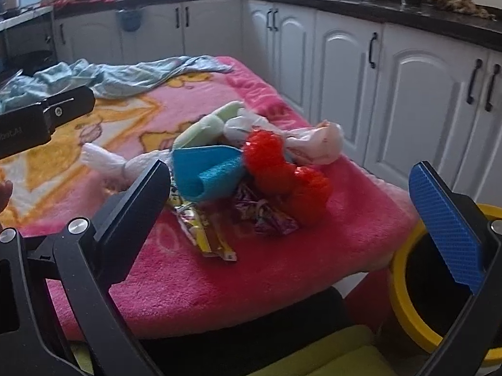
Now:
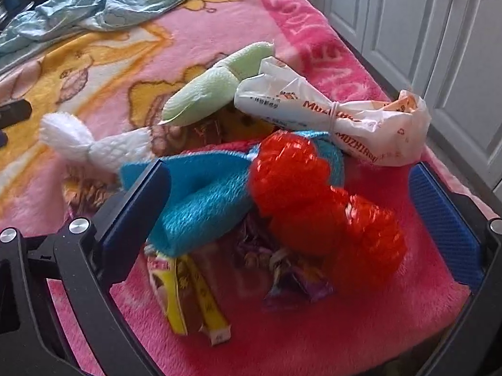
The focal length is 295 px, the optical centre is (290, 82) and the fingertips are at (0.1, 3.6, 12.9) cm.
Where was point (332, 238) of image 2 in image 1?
[288, 181]
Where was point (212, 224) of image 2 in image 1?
[225, 178]
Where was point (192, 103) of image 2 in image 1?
[198, 133]
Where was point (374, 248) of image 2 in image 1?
[311, 184]
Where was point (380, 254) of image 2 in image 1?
[315, 187]
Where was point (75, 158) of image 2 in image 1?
[111, 173]
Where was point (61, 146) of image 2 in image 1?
[101, 164]
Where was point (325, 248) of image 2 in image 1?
[286, 188]
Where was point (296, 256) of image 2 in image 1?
[271, 204]
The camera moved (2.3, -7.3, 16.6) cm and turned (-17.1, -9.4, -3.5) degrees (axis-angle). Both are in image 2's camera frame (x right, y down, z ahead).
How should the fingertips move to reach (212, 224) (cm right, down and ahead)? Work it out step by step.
Same point in image 1: (225, 178)
Lens distortion: noticeable, but triangulation still works here
With the camera's turn undone = (225, 178) rotated by (17.1, 9.4, 3.5) degrees = (274, 83)
Disparity in y = 83 − 224 = -141 px
Pixels from centre = 83 − 82 = 1 px
Depth = (focal length × move down − pixels from centre × move ahead) ÷ disparity = (295 × (-7.3) − 1 × 16.6) ÷ (-141) = (-2153.5 − 16.6) ÷ (-141) = -2170.1 ÷ (-141) = 15.4 cm
Right of the camera ≈ -4.5 cm
Down from the camera ≈ 8.3 cm
From the fingertips = (right, down, depth) − fingertips = (-4.5, 8.3, 15.4) − (0.1, 3.6, 12.9) = (-4.6, 4.7, 2.5) cm
Would the fingertips close on that exact spot? no
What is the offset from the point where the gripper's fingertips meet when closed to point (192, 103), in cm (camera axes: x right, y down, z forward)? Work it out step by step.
Same point in image 1: (198, 133)
Lens distortion: small
With the camera's turn undone = (198, 133) rotated by (17.1, 9.4, 3.5) degrees = (249, 40)
Disparity in y = 40 − 103 = -63 px
Pixels from centre = 40 − 82 = -42 px
Depth = (focal length × move down − pixels from centre × move ahead) ÷ disparity = (295 × (-7.3) − (-42) × 16.6) ÷ (-63) = (-2153.5 − (-697.2)) ÷ (-63) = -1456.3 ÷ (-63) = 23.1 cm
Right of the camera ≈ -7.9 cm
Down from the camera ≈ 1.6 cm
From the fingertips = (right, down, depth) − fingertips = (-7.9, 1.6, 23.1) − (0.1, 3.6, 12.9) = (-8.0, -2.0, 10.2) cm
Would the fingertips close on that exact spot? no
